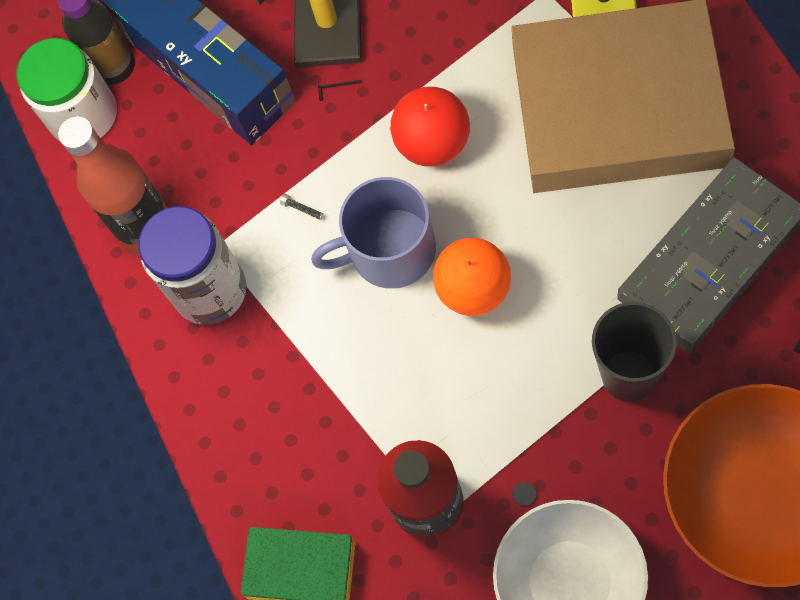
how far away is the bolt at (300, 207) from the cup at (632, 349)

My estimate is 0.36 m.

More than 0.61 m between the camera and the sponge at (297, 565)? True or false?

True.

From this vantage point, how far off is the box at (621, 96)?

1.39 m.

